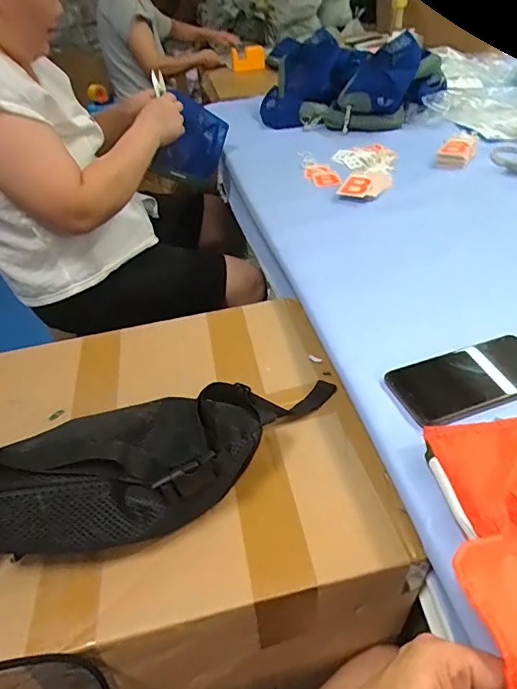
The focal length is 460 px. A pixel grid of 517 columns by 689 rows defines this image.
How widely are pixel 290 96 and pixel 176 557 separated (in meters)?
1.237

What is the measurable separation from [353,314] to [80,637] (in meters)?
0.441

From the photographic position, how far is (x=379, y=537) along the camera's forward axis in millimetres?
406

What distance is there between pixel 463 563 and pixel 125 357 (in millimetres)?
466

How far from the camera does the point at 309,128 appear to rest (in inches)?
47.17

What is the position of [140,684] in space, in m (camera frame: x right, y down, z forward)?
(-0.103, 0.299, 0.402)

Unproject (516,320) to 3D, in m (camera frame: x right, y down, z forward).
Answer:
(0.322, -0.030, 0.569)

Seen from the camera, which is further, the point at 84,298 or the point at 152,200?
the point at 152,200

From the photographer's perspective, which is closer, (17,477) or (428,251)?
(17,477)

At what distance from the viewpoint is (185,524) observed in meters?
0.429

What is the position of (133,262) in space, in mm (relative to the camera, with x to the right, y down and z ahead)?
(-282, -184, 1026)

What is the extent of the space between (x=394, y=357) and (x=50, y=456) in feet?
1.216

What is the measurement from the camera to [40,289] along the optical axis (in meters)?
0.963

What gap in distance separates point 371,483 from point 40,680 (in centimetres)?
32.4

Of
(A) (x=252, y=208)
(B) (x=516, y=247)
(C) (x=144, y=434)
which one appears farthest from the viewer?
(A) (x=252, y=208)

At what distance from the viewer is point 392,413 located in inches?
17.91

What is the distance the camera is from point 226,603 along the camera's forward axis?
14.69 inches

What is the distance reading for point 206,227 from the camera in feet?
4.064

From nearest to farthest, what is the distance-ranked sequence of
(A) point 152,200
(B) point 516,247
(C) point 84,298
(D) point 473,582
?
(D) point 473,582
(B) point 516,247
(C) point 84,298
(A) point 152,200

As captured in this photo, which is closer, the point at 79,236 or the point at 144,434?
the point at 144,434

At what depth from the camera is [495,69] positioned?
55.82 inches

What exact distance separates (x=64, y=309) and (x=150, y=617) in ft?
2.649

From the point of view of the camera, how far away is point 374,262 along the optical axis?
672 mm
